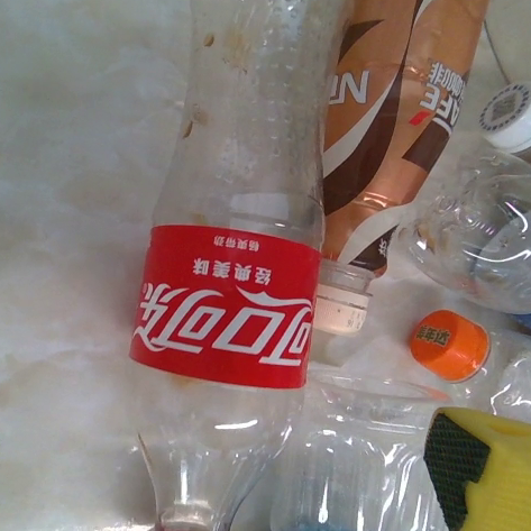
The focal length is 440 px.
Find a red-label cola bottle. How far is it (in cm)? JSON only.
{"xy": [229, 307], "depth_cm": 13.1}
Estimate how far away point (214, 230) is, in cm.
13.5
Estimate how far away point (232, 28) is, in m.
0.15
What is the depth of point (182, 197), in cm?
14.6
